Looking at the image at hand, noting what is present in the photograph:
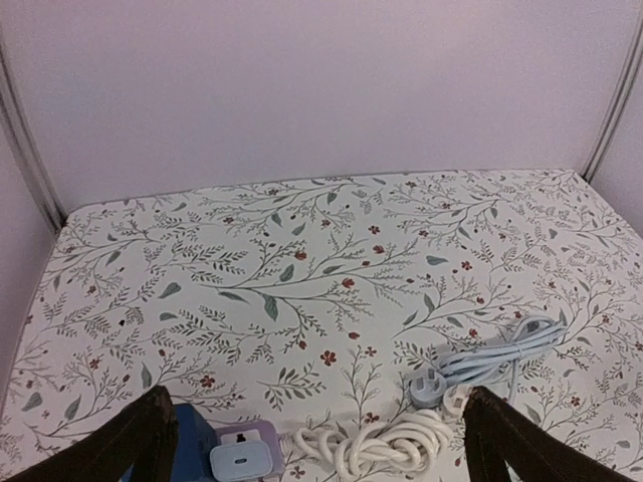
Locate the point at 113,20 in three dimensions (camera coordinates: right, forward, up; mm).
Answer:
(-271, 334, 283)

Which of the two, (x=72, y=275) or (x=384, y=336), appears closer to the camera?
(x=384, y=336)

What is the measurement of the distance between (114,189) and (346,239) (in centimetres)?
39.7

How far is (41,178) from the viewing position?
43.9cm

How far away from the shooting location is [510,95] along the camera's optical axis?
53.1 centimetres

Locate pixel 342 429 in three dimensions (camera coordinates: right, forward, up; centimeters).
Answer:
(2.2, 28.8, -18.2)

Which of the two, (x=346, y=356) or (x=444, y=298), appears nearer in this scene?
(x=346, y=356)

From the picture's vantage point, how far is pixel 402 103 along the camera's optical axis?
0.516 meters

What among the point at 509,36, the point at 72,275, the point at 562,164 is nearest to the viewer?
the point at 72,275

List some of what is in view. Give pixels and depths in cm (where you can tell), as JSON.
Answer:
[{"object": "knotted white cord", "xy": [387, 443]}, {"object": "blue adapter", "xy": [190, 443], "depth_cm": 19.1}, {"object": "purple strip", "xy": [253, 439]}, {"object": "pale blue charger", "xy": [234, 462], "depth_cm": 19.6}]

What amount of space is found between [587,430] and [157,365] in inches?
19.24

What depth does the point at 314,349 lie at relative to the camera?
35.0 cm

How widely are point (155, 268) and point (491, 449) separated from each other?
1.430 ft

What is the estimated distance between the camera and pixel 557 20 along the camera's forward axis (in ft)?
1.405

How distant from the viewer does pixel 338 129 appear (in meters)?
0.528

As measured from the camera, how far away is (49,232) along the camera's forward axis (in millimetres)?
477

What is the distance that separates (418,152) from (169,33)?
0.450 m

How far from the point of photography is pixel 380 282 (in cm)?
42.2
